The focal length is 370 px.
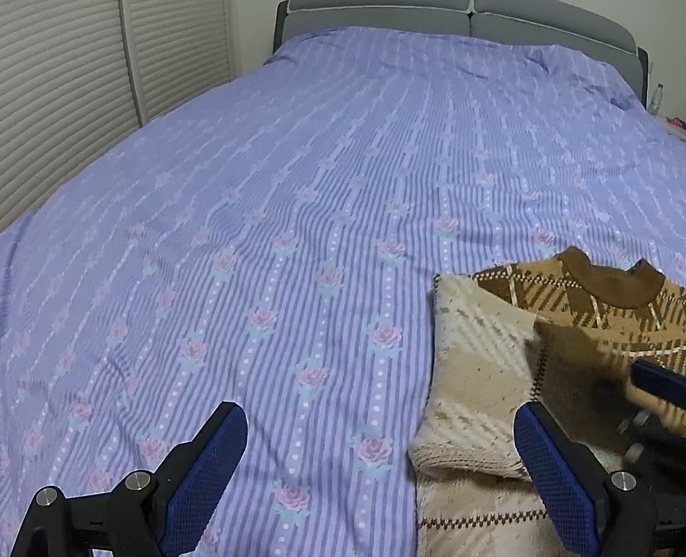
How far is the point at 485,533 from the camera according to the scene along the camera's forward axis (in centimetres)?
16.0

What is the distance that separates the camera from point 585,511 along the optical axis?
0.175 feet

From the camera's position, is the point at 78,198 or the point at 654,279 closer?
the point at 654,279

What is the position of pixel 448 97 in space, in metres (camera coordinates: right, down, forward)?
(0.225, -0.410, 0.730)

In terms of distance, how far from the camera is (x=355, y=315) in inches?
11.24

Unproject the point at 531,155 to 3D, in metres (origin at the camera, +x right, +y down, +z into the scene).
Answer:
(0.282, -0.195, 0.490)

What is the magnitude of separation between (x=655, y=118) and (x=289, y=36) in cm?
202.4

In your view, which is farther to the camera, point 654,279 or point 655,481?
point 654,279

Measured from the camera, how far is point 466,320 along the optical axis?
256 millimetres

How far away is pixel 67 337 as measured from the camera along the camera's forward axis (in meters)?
0.29

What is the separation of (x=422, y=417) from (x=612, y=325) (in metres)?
0.19

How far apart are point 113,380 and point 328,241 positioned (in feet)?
0.76

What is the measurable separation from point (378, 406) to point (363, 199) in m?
0.24

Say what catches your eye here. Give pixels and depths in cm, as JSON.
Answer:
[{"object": "bed", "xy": [265, 235], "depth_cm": 36.3}]

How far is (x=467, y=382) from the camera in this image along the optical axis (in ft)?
0.74

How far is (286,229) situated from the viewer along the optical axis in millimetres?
366

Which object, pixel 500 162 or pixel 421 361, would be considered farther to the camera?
pixel 500 162

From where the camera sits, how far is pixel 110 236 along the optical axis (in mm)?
405
